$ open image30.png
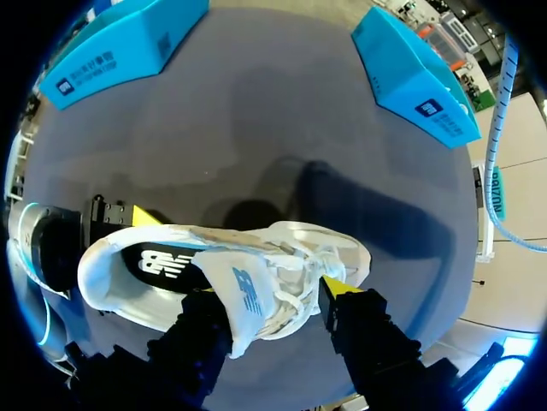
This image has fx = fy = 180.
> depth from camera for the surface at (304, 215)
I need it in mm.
approximately 225 mm
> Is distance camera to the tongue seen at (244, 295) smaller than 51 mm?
nope
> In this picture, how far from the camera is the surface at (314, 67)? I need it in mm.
approximately 252 mm
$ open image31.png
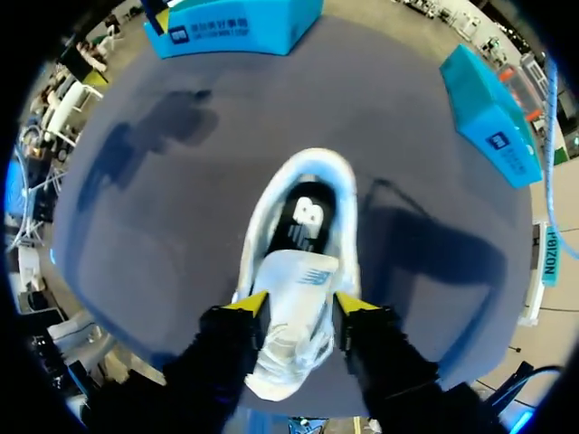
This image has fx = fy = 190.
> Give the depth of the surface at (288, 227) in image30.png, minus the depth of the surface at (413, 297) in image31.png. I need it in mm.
-55 mm
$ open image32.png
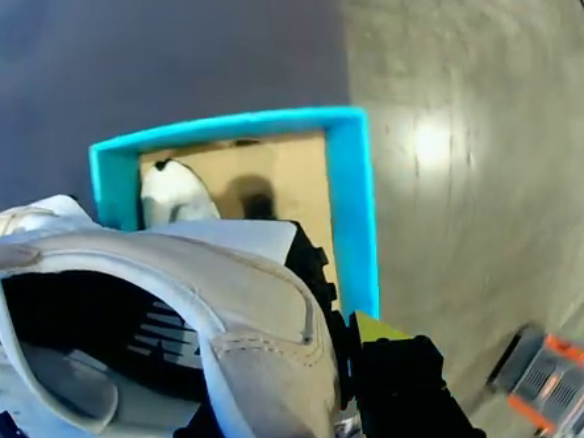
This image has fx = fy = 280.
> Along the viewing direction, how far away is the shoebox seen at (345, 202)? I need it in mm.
approximately 367 mm
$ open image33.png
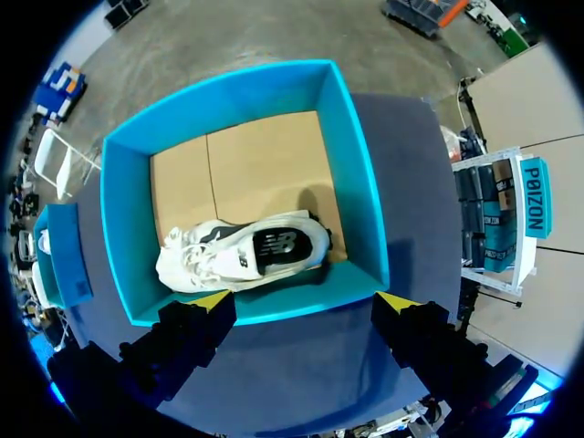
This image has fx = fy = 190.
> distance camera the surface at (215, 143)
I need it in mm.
approximately 304 mm
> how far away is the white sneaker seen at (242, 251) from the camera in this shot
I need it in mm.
approximately 216 mm
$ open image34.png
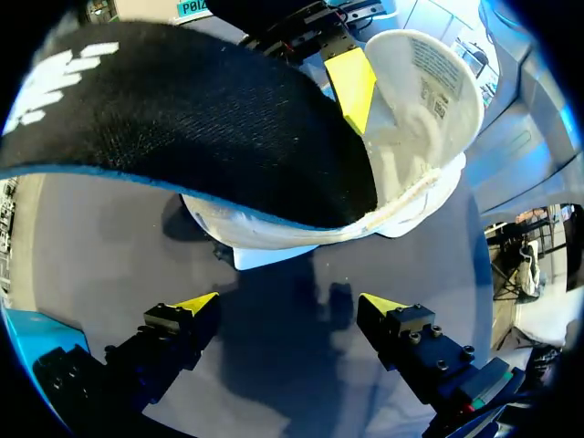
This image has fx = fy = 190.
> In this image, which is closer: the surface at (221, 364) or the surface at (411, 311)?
the surface at (411, 311)
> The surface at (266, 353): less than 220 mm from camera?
yep
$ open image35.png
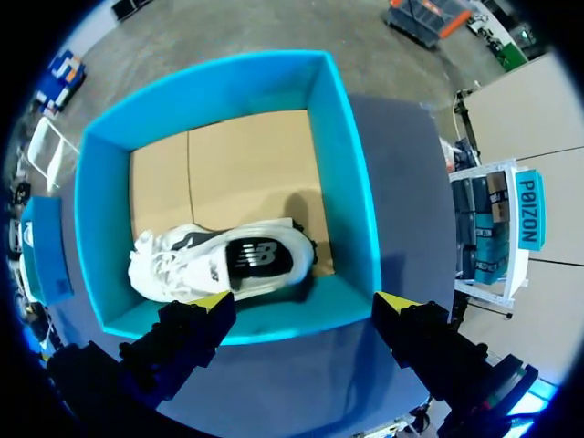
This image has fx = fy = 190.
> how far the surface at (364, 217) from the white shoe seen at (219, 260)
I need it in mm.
approximately 146 mm
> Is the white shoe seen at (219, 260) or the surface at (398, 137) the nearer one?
the white shoe seen at (219, 260)
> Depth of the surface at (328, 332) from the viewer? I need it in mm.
approximately 306 mm
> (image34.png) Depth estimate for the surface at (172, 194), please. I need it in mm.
approximately 176 mm
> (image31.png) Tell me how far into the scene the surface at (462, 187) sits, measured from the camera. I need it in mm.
approximately 276 mm
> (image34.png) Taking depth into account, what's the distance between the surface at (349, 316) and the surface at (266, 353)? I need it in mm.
approximately 84 mm
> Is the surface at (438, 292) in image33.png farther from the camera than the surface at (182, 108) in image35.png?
yep
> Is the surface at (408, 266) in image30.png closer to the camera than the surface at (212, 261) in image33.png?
nope
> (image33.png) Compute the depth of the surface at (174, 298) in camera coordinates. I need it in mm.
approximately 280 mm
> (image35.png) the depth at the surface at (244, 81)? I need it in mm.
approximately 188 mm
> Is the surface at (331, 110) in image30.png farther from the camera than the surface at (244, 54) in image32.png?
nope
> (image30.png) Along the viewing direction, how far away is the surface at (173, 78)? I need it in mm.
approximately 187 mm
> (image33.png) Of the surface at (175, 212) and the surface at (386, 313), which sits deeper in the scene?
the surface at (175, 212)
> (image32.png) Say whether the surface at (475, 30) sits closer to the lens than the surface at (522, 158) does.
yep
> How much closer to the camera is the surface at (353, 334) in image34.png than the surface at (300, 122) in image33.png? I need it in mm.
163 mm
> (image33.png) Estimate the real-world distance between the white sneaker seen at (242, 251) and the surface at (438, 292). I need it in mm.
approximately 443 mm
